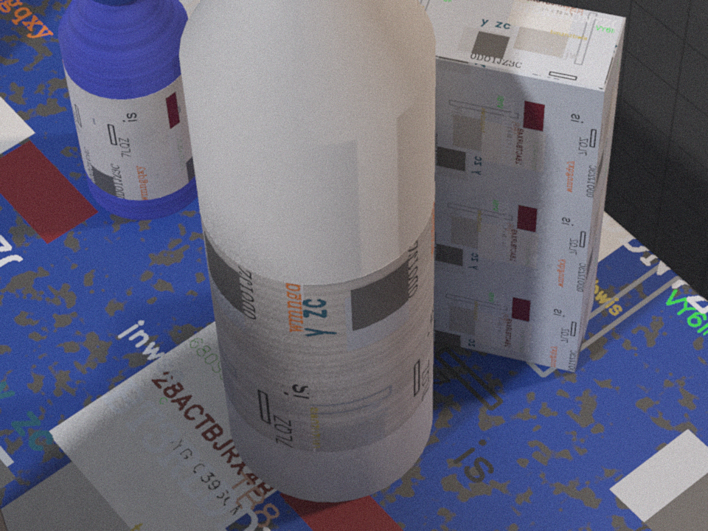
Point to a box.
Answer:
(521, 172)

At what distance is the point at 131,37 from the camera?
882 mm

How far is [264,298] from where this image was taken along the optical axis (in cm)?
76.6

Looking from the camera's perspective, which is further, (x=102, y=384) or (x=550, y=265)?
(x=102, y=384)

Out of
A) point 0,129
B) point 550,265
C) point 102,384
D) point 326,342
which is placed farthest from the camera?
point 0,129

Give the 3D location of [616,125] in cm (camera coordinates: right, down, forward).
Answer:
(17.5, -9.3, 139.8)

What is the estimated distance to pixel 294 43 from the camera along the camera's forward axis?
674 millimetres

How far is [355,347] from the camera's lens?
787 mm

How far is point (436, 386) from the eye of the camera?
909 millimetres

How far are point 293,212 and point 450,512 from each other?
8.07 inches

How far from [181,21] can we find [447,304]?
0.167 meters

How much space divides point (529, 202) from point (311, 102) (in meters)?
0.168

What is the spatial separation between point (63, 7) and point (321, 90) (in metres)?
0.400

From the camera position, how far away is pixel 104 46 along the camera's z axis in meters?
0.883

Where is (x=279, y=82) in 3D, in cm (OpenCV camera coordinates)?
(-2.4, -6.0, 68.0)

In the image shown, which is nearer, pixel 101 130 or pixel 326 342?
pixel 326 342

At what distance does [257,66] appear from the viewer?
0.681m

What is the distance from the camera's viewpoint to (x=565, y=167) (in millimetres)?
803
